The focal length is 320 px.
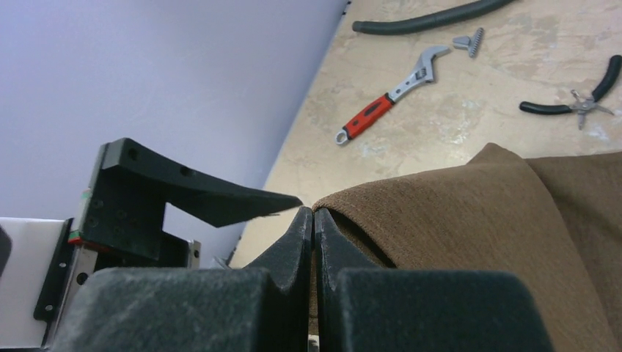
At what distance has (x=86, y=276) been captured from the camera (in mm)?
158

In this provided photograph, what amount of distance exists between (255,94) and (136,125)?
251mm

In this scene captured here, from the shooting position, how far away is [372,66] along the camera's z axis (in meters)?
0.638

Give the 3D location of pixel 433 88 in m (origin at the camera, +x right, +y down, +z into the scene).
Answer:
(0.198, -0.158, 0.538)

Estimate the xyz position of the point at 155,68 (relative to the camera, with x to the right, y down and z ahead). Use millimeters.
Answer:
(-287, -200, 560)

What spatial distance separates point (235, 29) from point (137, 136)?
28.0cm

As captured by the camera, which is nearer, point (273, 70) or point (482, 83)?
point (482, 83)

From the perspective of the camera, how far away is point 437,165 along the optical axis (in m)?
0.496

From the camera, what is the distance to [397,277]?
34 mm

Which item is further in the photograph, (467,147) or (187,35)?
(187,35)

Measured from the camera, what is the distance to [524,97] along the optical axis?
17.48 inches

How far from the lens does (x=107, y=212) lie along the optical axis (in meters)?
0.171

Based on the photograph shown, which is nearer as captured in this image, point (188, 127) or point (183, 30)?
point (183, 30)

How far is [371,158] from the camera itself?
1.890ft

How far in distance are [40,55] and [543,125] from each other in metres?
0.711

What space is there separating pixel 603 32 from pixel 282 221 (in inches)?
23.08

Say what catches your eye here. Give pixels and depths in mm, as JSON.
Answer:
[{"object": "red-handled wrench", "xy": [382, 106], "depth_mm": 577}, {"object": "black rubber hose", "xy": [433, 17], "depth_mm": 551}]

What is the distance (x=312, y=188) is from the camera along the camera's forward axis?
0.646 m
